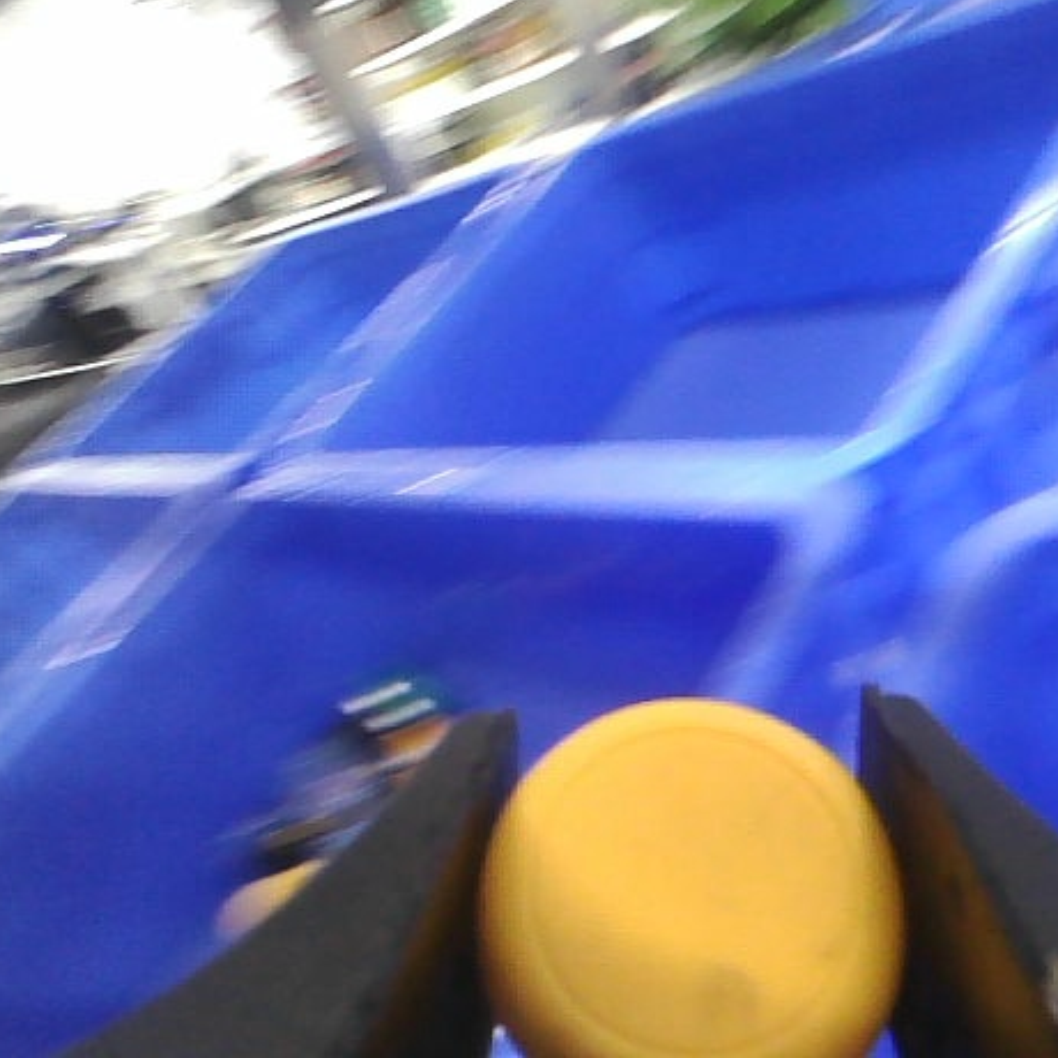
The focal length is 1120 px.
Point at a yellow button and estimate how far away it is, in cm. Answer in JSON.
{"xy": [691, 898], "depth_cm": 9.2}
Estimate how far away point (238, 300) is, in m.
0.844
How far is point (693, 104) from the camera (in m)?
0.663
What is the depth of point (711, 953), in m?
0.089
